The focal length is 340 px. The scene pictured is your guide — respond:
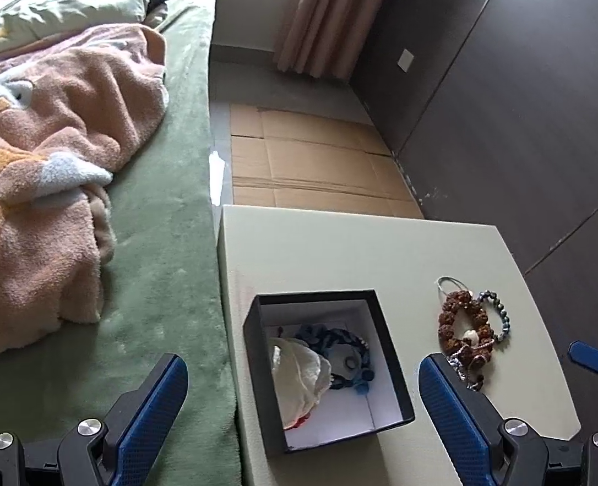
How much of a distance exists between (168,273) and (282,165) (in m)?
0.891

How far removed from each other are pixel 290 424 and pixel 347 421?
53 millimetres

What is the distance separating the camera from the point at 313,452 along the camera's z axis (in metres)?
0.229

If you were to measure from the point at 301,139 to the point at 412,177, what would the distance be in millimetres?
452

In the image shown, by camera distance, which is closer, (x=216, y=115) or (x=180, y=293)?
(x=180, y=293)

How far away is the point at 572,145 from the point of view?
60.7 cm

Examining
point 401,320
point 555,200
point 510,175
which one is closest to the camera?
point 401,320

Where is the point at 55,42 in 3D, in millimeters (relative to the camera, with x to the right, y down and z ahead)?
(-474, -406, 449)

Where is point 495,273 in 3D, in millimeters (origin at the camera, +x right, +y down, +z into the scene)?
(283, 40, 427)

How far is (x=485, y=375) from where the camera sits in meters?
0.320

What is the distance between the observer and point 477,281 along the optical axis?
0.407 meters

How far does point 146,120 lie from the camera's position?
1.265 feet

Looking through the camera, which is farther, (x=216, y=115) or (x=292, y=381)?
(x=216, y=115)

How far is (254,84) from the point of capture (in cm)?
146.0

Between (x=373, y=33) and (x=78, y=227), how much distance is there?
5.711 feet

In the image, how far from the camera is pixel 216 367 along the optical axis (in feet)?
0.842

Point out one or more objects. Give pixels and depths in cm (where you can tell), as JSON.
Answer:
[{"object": "green fleece cover", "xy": [167, 234], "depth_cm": 31.7}, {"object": "green patterned quilt", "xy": [22, 14]}, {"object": "white wall plate", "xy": [405, 60], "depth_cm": 126.1}]

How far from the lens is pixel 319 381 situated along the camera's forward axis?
0.241 m
